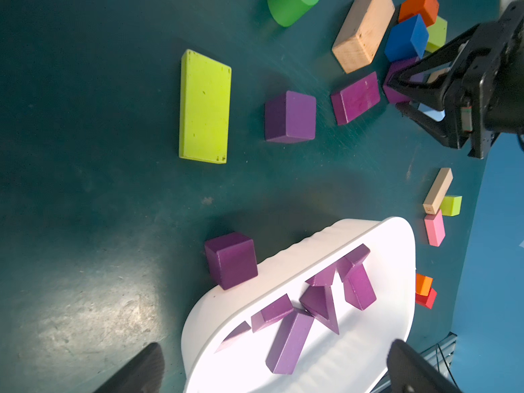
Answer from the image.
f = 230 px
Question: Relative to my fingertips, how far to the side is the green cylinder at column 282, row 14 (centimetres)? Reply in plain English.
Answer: Taken left-right from the claw, the green cylinder at column 282, row 14 is located 0.6 cm right.

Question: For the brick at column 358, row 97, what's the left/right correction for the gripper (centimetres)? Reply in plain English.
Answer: The left/right gap between the gripper fingers and the brick at column 358, row 97 measures 8.3 cm right.

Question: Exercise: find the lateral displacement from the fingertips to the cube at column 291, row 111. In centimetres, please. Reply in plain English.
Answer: The off-center distance of the cube at column 291, row 111 from the gripper centerline is 1.2 cm right.

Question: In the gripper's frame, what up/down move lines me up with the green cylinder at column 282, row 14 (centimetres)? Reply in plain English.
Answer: The TCP, moving up or down in the gripper's own frame to center on the green cylinder at column 282, row 14, needs to go 13.9 cm up.

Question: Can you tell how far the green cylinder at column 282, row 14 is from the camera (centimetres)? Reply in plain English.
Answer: The green cylinder at column 282, row 14 has a depth from the camera of 16.9 cm.

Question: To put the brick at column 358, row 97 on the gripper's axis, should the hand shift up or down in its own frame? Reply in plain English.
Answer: In the tool frame, the vertical direction toward the brick at column 358, row 97 is up.

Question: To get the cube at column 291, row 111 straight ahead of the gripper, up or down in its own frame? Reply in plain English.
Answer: In the tool frame, pointing straight at the cube at column 291, row 111 requires the gripper to move up.

